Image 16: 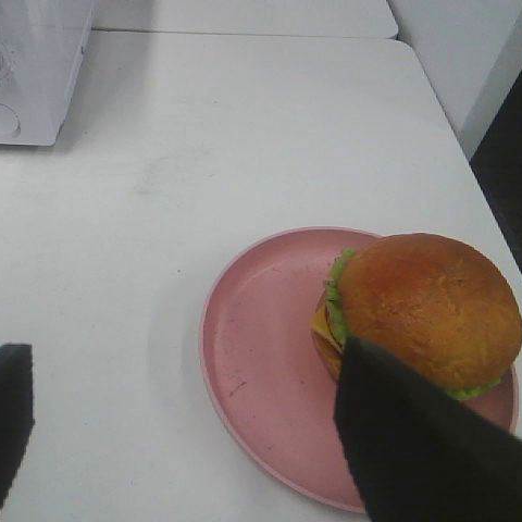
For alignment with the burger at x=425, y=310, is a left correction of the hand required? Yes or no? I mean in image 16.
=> no
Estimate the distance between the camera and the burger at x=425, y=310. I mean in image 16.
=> 308 mm
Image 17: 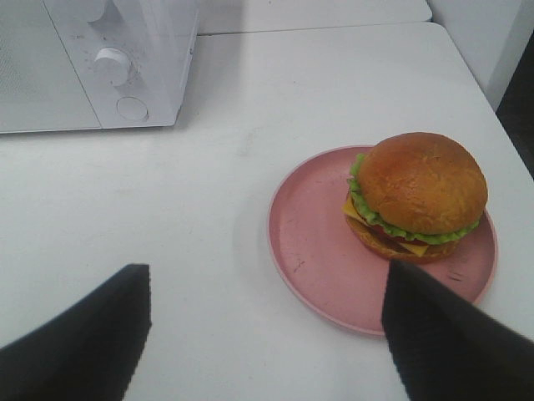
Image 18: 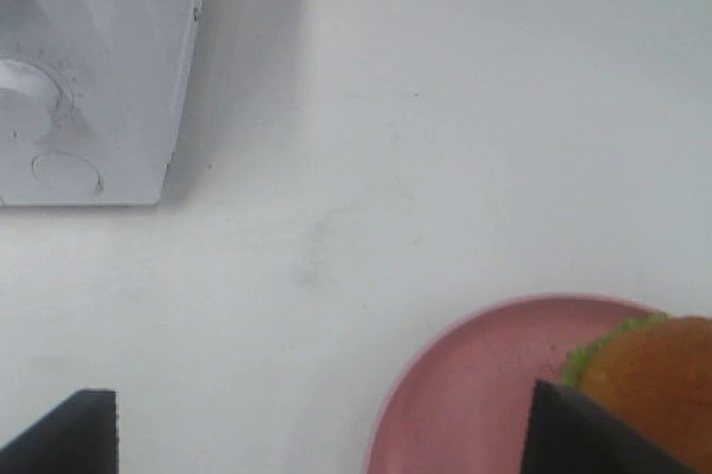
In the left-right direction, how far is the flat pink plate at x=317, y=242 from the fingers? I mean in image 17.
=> right by 56 mm
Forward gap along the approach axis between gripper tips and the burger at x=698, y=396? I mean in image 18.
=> 121 mm
